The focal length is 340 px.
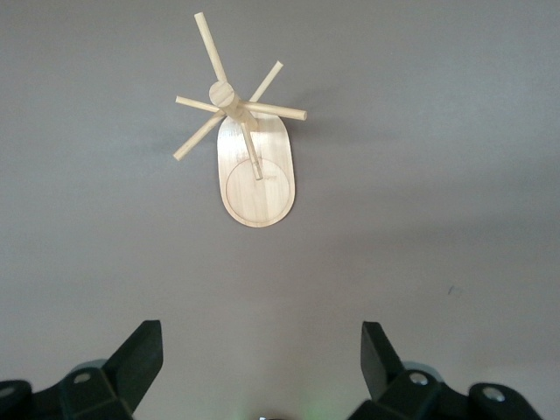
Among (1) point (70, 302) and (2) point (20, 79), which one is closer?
(2) point (20, 79)

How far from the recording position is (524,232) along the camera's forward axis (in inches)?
25.34

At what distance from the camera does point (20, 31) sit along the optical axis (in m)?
0.595

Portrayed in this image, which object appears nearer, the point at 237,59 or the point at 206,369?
the point at 237,59

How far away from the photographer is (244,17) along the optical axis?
1.940 ft

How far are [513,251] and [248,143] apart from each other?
0.550 metres

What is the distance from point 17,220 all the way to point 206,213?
365 millimetres

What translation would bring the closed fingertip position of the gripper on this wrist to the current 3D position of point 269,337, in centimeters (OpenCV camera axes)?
(-1.7, 18.6, 51.5)

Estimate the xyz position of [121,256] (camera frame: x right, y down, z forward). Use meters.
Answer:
(-0.314, 0.084, 0.655)

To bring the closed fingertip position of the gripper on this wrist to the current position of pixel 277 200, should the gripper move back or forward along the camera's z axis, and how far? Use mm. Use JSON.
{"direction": "forward", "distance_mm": 466}

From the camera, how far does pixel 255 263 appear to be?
25.86 inches

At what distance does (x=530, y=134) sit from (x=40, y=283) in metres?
0.977

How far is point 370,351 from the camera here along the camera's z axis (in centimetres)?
13.5

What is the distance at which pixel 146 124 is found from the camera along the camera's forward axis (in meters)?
0.618

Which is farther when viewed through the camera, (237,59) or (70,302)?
(70,302)

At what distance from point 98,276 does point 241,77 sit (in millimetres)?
471

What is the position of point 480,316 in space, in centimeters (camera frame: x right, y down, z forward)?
(39.4, 20.4, 67.0)

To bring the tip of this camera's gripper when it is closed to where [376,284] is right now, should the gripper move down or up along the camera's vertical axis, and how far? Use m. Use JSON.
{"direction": "down", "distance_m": 0.076}

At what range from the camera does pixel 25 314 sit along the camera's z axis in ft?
2.211

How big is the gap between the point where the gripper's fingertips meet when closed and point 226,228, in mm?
493

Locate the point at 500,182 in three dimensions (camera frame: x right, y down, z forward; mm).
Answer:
(407, -59, 630)

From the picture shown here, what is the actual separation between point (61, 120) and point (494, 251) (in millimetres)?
852

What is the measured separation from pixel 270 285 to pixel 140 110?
40.7cm

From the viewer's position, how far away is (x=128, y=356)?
0.387ft

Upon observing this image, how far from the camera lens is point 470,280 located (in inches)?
25.94
